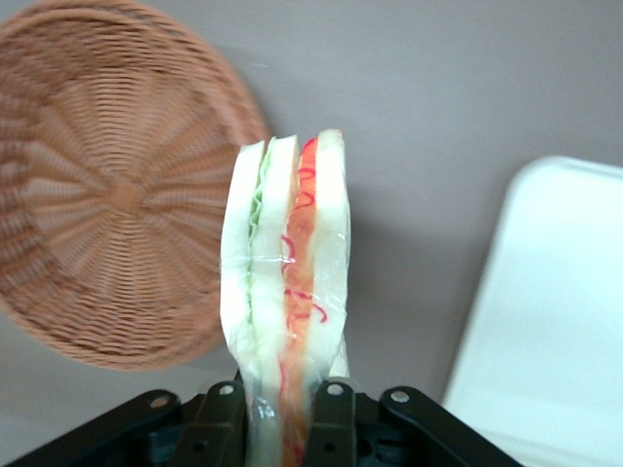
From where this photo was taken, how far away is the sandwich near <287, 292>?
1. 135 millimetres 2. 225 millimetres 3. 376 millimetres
1
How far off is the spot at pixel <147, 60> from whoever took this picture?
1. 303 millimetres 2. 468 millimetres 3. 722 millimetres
1
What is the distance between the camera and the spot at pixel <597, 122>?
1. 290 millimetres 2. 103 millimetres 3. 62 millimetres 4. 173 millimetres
1
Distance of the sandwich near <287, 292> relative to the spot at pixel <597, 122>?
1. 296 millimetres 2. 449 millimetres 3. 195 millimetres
1
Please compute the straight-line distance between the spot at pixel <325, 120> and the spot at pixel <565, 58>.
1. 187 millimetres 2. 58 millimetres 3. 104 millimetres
1
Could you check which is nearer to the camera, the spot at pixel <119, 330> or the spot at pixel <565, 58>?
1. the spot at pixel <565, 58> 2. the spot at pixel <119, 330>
1
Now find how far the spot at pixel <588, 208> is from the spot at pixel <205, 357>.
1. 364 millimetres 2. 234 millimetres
1
